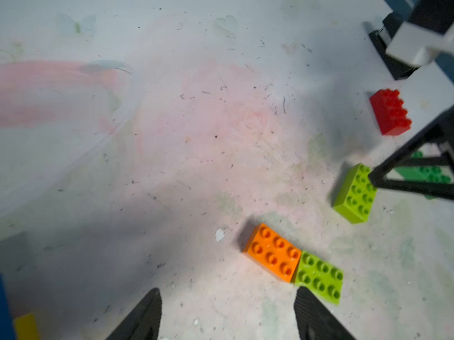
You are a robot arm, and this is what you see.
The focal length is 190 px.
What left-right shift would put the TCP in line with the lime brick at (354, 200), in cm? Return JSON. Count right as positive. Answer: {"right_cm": 14.2}
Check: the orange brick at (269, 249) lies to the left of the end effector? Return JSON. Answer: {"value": false}
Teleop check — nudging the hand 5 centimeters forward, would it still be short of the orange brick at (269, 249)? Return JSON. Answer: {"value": true}
